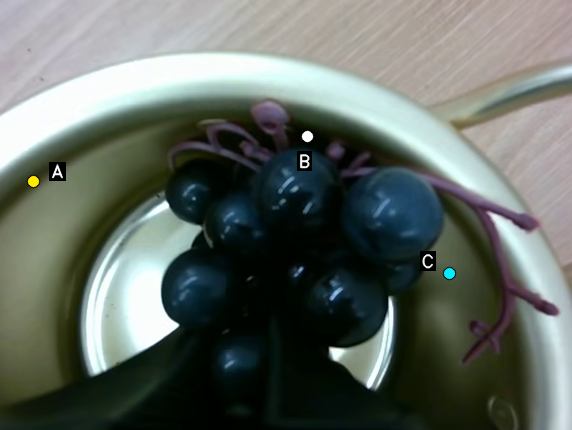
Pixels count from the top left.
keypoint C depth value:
11 centimeters
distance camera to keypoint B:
8 centimeters
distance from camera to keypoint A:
8 centimeters
